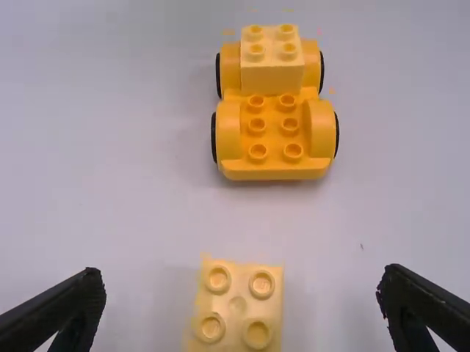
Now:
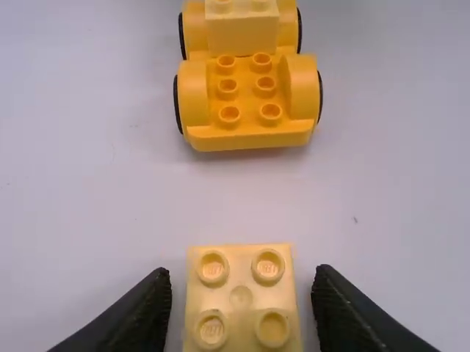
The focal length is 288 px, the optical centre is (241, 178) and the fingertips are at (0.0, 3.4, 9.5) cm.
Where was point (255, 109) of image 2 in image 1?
[280, 147]
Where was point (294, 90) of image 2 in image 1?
[314, 132]
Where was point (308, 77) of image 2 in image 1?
[326, 122]
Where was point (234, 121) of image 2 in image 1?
[262, 158]
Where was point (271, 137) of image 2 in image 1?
[292, 172]
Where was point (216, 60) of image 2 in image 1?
[247, 99]
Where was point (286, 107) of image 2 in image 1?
[306, 146]
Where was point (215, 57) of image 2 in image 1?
[247, 96]
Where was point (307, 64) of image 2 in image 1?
[326, 109]
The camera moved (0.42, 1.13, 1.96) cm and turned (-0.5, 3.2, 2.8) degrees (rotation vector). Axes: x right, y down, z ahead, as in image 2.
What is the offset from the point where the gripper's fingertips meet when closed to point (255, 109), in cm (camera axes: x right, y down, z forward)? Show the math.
Match in image 1: (280, 147)
Lens distortion: small
Corrected for the turn = (280, 147) rotated by (0.5, -3.2, -2.8) degrees = (262, 143)
Disparity in y = 143 - 109 = 34 px
Pixels from centre = 143 - 178 = -35 px
Depth = (focal length × move down - pixels from centre × move ahead) / disparity = (288 × 1.13 - (-35) × 1.96) / 34 = (325.44 - (-68.6)) / 34 = 394.04 / 34 = 11.6 cm
Right of the camera = (x - centre x) × depth / focal length = (255 - 241) × 11.6 / 288 = 0.6 cm
Down from the camera = (y - centre y) × depth / focal length = (109 - 178) × 11.6 / 288 = -2.8 cm
Offset = (right, down, depth) - fingertips = (0.6, -2.8, 11.6) - (0.0, 3.4, 9.5) = (0.6, -6.2, 2.1) cm
Between the fingers? no
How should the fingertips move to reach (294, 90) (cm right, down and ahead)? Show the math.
Match in image 1: (314, 132)
Lens distortion: small
Corrected for the turn = (314, 132) rotated by (0.5, -3.2, -2.8) degrees = (295, 127)
Disparity in y = 127 - 90 = 37 px
Pixels from centre = 127 - 178 = -51 px
Depth = (focal length × move down - pixels from centre × move ahead) / disparity = (288 × 1.13 - (-51) × 1.96) / 37 = (325.44 - (-99.96)) / 37 = 425.4 / 37 = 11.5 cm
Right of the camera = (x - centre x) × depth / focal length = (294 - 241) × 11.5 / 288 = 2.1 cm
Down from the camera = (y - centre y) × depth / focal length = (90 - 178) × 11.5 / 288 = -3.5 cm
Offset = (right, down, depth) - fingertips = (2.1, -3.5, 11.5) - (0.0, 3.4, 9.5) = (2.1, -6.9, 2.0) cm
Between the fingers? no
